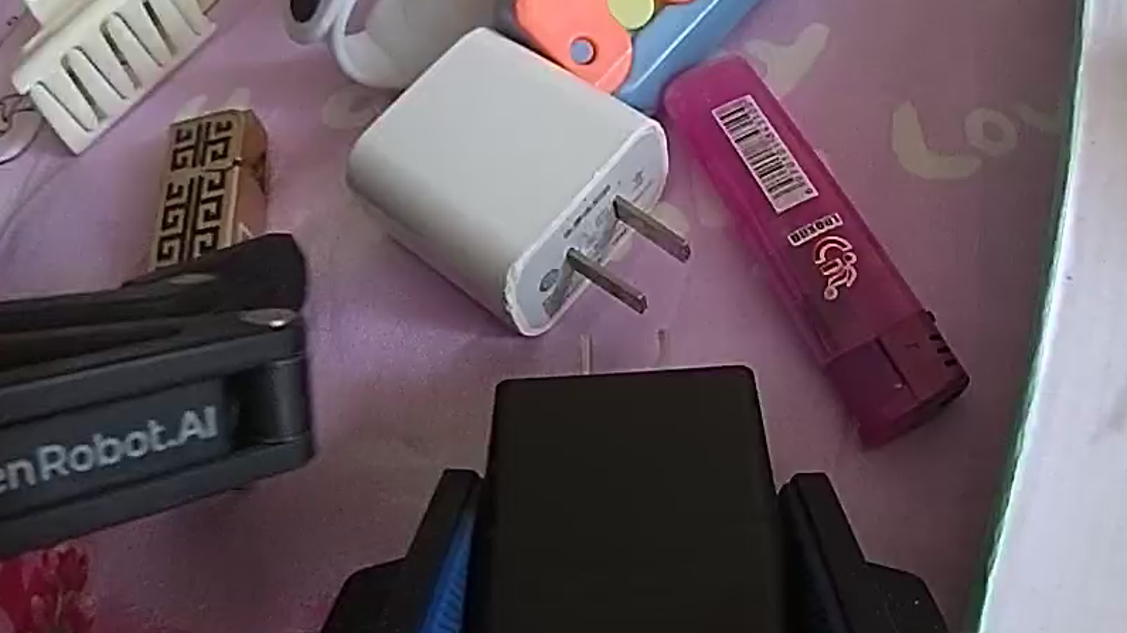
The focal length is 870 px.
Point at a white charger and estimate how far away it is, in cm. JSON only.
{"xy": [503, 170], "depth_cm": 14.4}
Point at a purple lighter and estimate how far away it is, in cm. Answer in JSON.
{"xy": [879, 350], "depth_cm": 13.4}
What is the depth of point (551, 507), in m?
0.108
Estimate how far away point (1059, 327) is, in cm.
13.6
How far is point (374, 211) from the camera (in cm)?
15.2
